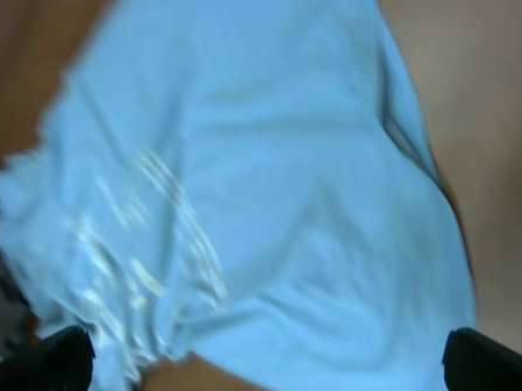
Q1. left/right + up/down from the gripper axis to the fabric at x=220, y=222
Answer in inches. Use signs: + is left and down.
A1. [1.9, 3.8]

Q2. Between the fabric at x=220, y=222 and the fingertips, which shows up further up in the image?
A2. the fabric at x=220, y=222

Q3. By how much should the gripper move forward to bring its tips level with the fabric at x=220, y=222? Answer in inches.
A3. 10.3

